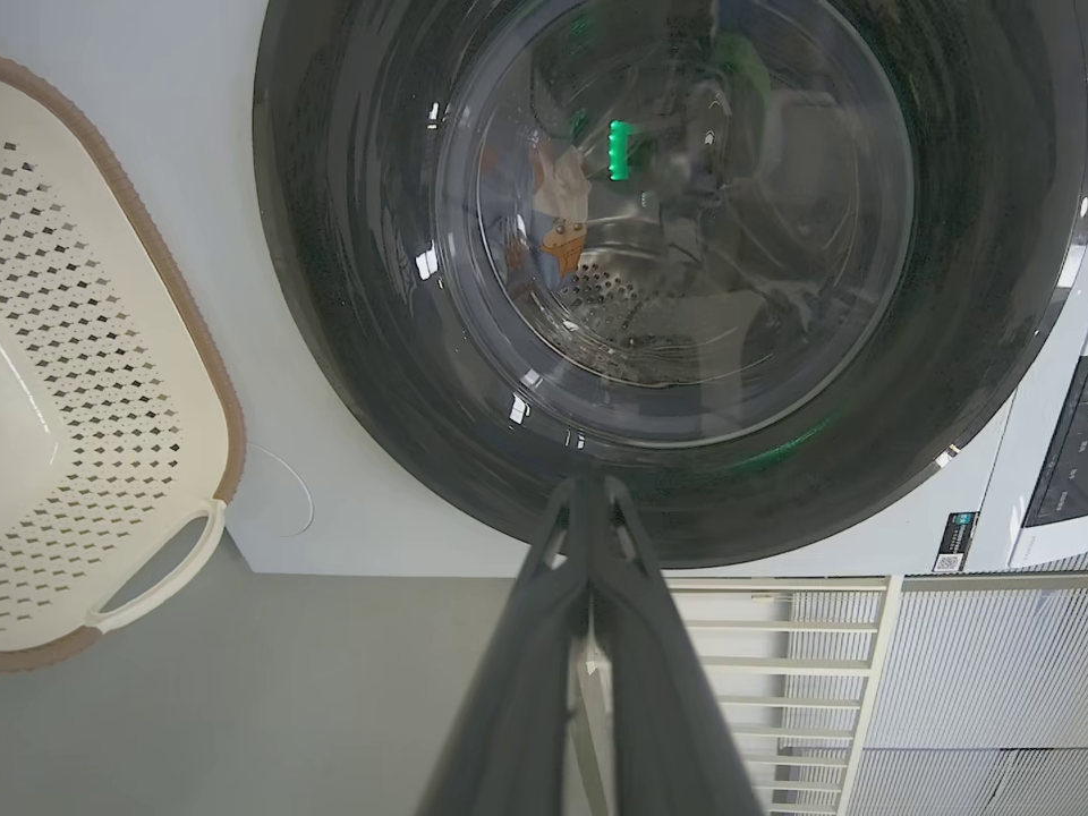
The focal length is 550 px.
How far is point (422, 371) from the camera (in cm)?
36.2
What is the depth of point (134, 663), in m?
0.433
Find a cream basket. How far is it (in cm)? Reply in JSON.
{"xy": [30, 351], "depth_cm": 36.6}
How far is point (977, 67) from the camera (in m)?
0.259
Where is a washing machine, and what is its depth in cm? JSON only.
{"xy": [358, 534], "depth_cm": 49.0}
